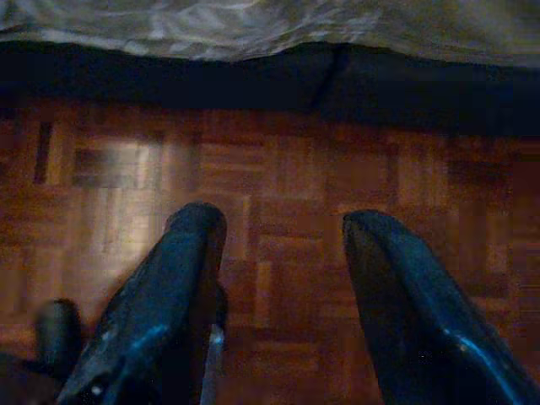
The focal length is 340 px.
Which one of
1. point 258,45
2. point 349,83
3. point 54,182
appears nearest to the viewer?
point 258,45

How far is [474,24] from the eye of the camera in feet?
1.40

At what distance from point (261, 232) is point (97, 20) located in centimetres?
46.0

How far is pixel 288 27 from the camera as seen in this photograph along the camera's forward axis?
40.4 centimetres

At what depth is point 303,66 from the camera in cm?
49.0

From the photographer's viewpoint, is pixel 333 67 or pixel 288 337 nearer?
pixel 333 67

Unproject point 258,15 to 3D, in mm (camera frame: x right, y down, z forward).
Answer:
(-12, -210, 382)

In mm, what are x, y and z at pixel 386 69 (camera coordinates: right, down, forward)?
(175, -198, 508)

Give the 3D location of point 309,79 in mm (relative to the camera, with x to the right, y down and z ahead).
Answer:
(62, -190, 532)

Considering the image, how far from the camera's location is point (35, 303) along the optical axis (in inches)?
25.26

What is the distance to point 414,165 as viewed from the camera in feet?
2.52

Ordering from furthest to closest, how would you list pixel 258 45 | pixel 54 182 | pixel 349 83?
1. pixel 54 182
2. pixel 349 83
3. pixel 258 45

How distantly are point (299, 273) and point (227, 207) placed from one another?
0.666 feet

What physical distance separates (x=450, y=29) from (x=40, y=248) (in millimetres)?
770

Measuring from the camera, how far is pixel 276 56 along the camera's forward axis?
0.46 meters

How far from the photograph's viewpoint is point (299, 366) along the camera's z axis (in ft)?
2.28

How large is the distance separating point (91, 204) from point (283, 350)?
48.1 centimetres

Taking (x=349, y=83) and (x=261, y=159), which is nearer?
(x=349, y=83)

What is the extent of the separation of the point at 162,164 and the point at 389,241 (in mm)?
666

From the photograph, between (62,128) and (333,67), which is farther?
(62,128)

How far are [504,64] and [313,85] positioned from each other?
291 mm

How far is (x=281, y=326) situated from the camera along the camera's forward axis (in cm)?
69.6

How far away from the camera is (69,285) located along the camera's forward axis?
2.133ft
